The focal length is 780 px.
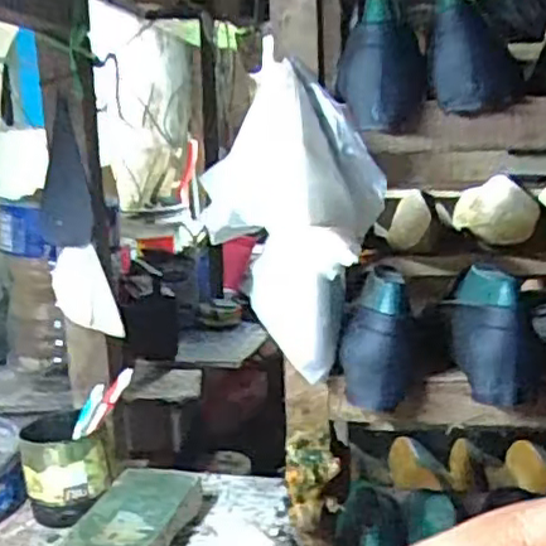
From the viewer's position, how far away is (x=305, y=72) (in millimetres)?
673

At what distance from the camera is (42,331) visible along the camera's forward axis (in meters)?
1.112

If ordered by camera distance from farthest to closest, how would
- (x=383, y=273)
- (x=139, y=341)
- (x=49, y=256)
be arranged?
(x=139, y=341), (x=49, y=256), (x=383, y=273)

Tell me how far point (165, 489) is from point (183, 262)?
2.187 feet

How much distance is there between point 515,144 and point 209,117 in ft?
6.134

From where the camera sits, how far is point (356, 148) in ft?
2.231

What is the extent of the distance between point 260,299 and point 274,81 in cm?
19.3

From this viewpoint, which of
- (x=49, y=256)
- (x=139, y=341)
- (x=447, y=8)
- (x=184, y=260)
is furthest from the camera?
(x=184, y=260)

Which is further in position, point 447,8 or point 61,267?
point 61,267

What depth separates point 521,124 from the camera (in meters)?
0.653

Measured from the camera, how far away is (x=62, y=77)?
0.863m

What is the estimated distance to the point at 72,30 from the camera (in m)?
0.832

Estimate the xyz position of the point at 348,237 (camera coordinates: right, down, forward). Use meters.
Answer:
(0.066, -0.031, 0.685)

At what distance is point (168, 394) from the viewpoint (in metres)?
1.102

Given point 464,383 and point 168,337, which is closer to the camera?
point 464,383

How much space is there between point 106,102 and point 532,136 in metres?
1.161

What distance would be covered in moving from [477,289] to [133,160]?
139.4 cm

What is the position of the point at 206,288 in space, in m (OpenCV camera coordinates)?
(-0.123, 0.028, 1.434)

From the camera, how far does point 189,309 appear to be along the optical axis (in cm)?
141.4

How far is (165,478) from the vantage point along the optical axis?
0.818 metres

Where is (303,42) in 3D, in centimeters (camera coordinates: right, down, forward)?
(2.7, -20.5, 70.3)

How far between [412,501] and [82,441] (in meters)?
0.437

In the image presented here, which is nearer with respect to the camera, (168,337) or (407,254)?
(407,254)
